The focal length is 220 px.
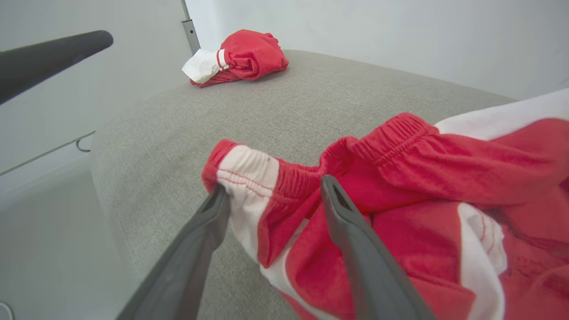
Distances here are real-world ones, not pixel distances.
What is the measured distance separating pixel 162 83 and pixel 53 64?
98.1 cm

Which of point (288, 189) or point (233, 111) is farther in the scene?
point (233, 111)

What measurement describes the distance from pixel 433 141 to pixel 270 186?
9.3 cm

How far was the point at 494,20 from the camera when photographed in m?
0.369

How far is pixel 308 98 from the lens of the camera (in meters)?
0.292

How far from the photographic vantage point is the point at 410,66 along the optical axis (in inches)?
20.16

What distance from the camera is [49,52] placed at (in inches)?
5.07

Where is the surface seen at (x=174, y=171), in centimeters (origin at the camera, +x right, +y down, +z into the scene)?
(-12.5, -0.6, 24.6)

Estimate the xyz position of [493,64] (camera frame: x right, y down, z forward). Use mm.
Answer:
(405, -217, 403)

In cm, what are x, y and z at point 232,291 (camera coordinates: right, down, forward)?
(-3.6, 7.8, 14.8)

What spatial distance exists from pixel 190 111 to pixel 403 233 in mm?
325

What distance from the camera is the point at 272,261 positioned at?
11.3 centimetres

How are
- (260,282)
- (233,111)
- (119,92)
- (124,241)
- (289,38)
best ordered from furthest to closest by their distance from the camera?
1. (119,92)
2. (289,38)
3. (233,111)
4. (124,241)
5. (260,282)

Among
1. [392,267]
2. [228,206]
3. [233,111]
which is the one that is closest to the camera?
[392,267]

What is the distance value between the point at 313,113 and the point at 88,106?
993 mm

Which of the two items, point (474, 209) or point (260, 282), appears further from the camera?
point (260, 282)

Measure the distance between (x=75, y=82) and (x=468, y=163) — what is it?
1136 mm

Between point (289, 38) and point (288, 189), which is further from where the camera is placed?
point (289, 38)

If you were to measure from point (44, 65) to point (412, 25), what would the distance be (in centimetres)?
61.0

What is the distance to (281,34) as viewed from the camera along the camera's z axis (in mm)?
743

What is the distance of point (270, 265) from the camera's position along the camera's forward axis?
11.4cm

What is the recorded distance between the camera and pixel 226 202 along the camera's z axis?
99 millimetres

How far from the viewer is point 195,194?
215 mm
